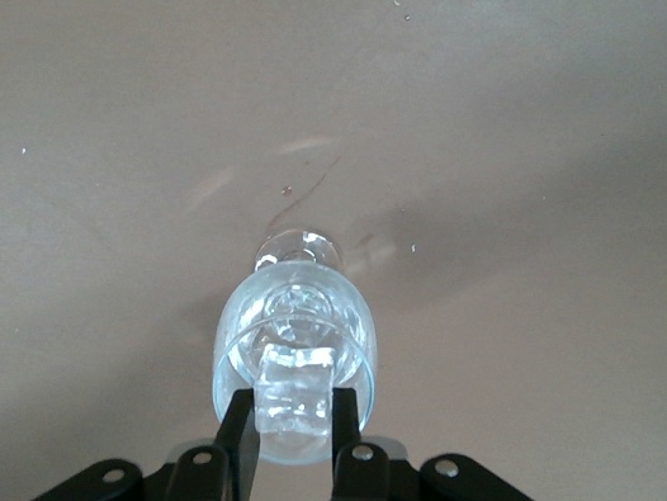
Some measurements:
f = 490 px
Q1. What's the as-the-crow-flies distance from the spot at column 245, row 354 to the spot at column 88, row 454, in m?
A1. 0.334m

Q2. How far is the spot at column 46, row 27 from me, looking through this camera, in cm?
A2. 34.4cm

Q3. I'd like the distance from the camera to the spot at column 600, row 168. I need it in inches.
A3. 15.1in

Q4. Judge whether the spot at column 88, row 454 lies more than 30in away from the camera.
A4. no

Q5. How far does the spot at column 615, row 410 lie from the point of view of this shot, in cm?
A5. 42.6cm

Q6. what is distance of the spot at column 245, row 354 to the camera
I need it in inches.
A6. 6.6in

